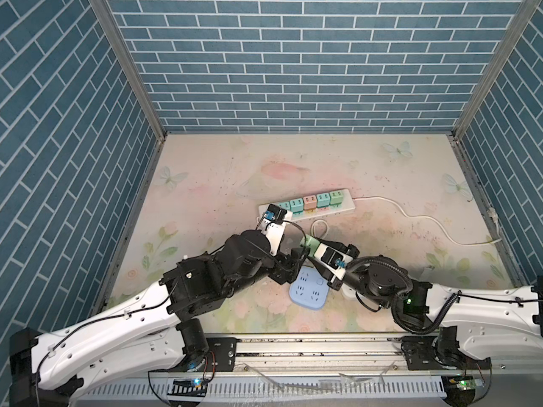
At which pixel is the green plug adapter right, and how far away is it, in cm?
(336, 197), 96.6 cm
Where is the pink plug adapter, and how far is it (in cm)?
(310, 202), 95.0 cm
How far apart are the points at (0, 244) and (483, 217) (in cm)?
124.0
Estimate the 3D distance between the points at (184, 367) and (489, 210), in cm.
100.9
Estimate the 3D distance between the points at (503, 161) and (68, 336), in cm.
116.2
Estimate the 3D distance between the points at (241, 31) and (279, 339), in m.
0.870
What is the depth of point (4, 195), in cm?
59.7
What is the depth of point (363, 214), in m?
1.007
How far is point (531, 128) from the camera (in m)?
0.888
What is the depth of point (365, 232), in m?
0.967
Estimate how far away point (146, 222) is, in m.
0.995
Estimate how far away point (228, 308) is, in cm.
82.4
